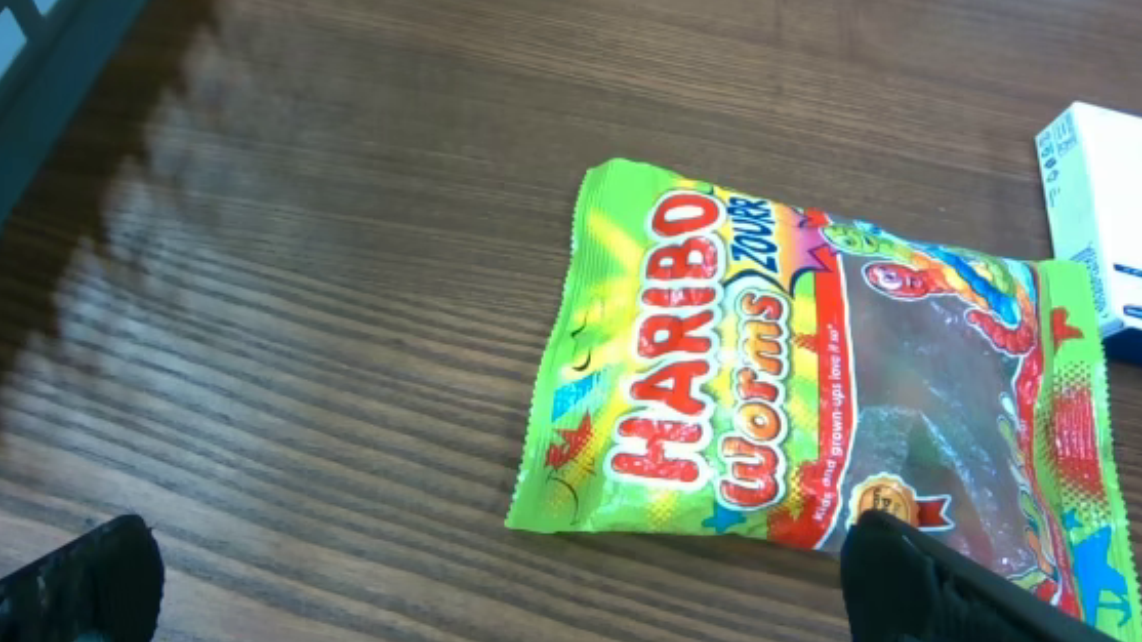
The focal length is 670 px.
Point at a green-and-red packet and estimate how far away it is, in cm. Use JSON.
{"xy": [812, 368], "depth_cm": 18.4}
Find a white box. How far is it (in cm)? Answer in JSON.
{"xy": [1099, 146], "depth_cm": 25.8}
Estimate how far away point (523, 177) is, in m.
0.256
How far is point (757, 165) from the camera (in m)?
0.270
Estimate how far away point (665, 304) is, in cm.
20.6
